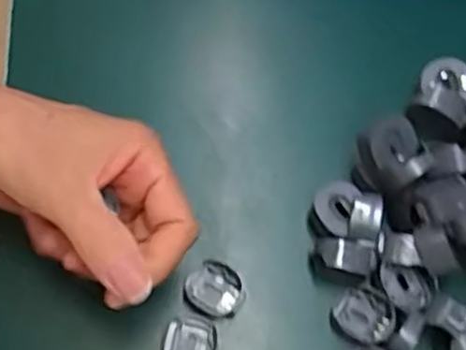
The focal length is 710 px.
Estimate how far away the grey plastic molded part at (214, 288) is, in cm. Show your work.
Edges: (188, 274), (238, 310)
Actual size ~ 3.0 cm
Apparent size = sqrt((238 - 188)**2 + (310 - 274)**2) = 62 px
Distance = focal length * actual size / apparent size = 710 * 3.0 / 62 = 34.4 cm
